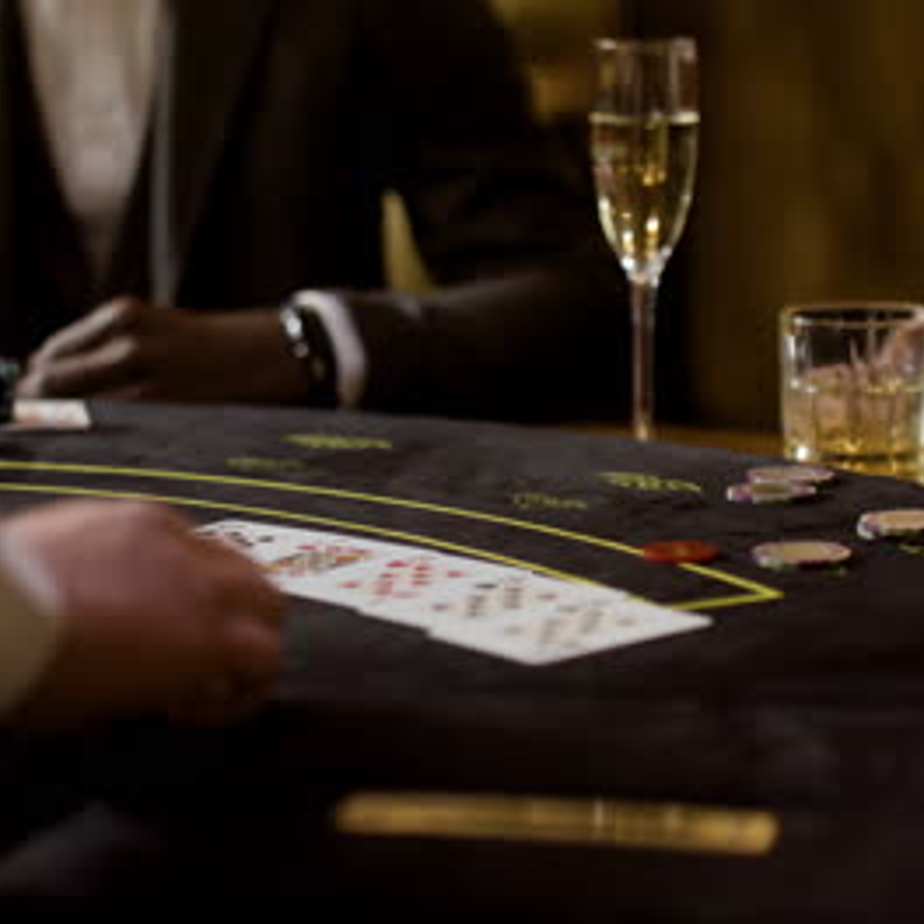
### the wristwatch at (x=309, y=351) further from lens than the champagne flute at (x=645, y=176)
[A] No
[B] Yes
B

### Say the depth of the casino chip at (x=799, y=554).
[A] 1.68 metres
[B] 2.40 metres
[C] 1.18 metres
C

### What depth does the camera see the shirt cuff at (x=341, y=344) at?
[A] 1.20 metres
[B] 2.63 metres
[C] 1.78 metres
C

